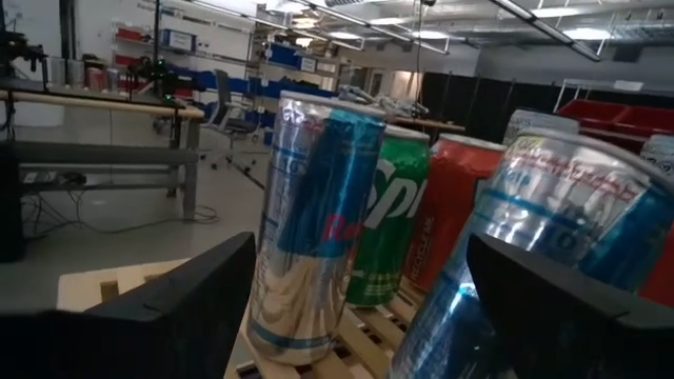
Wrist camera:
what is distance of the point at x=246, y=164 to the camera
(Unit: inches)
~169.3 inches
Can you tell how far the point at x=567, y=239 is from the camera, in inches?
~4.6 inches
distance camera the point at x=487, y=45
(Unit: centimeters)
~505.9 centimeters
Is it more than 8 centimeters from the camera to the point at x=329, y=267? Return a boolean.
True
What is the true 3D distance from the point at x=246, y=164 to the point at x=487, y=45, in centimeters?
~391.7 centimeters
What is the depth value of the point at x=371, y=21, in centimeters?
~507.0 centimeters
